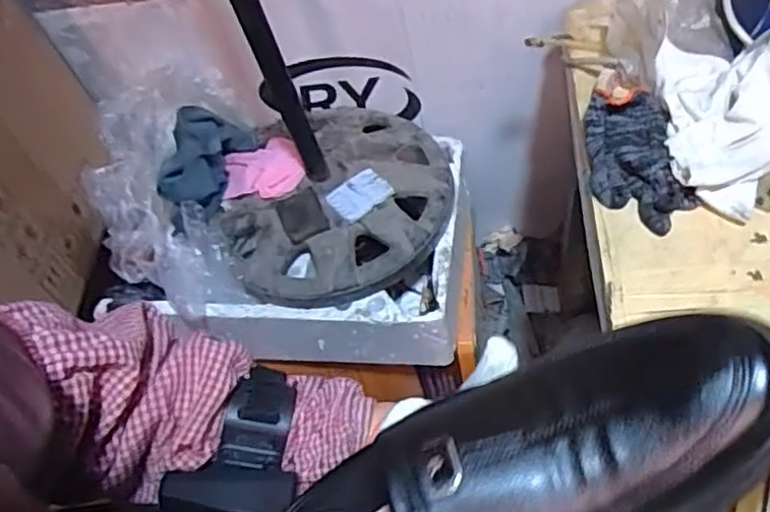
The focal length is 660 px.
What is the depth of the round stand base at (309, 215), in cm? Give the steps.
Opposite edges: (219, 212), (452, 212)
Physical size ≈ 27.3 cm
Apparent size = 452 − 219 = 233 px
Distance from the camera = focal length × physical size ÷ apparent size = 660 × 27.3 ÷ 233 = 77.3 cm
